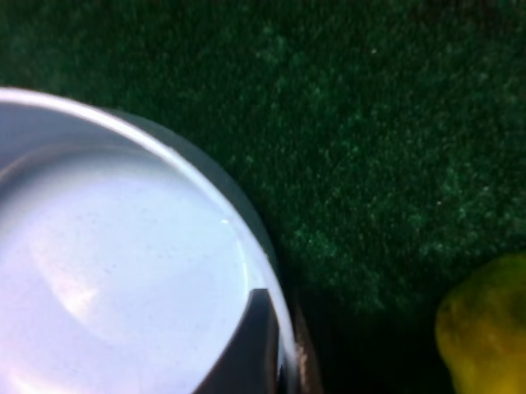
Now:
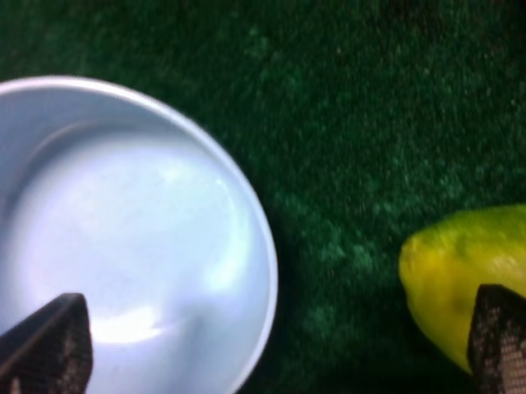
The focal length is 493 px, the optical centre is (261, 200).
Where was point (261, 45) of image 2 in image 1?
[277, 46]
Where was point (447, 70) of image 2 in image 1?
[510, 74]
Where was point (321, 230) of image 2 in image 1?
[355, 276]
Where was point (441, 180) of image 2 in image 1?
[506, 212]
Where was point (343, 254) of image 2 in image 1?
[383, 308]
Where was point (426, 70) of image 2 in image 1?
[483, 74]
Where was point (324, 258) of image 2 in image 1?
[357, 312]
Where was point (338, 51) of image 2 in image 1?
[373, 51]
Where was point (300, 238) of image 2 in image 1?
[327, 288]
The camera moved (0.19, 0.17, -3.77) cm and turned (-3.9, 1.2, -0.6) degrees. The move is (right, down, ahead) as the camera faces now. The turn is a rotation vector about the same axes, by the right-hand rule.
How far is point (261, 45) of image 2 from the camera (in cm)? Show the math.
Match in image 1: (277, 46)
Lens distortion: small
With the camera's turn undone = (277, 46) rotated by (3.9, -1.2, 0.6) degrees = (269, 9)
Parallax in y = 9 - 45 = -36 px
Pixels from centre = 9 - 200 = -191 px
Depth = (focal length × move down - pixels from centre × move ahead) / parallax = (493 × 0.17 - (-191) × (-3.77)) / (-36) = (83.81 - 720.07) / (-36) = -636.26 / (-36) = 17.7 cm
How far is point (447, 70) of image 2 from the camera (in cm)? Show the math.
Match in image 1: (510, 74)
Lens distortion: small
With the camera's turn undone = (510, 74) rotated by (3.9, -1.2, 0.6) degrees = (503, 42)
Parallax in x = 503 - 447 = 56 px
Pixels from centre = 503 - 261 = 242 px
Depth = (focal length × move right - pixels from centre × move ahead) / parallax = (493 × 0.19 - 242 × (-3.77)) / 56 = (93.67 - (-912.34)) / 56 = 1006.01 / 56 = 18.0 cm
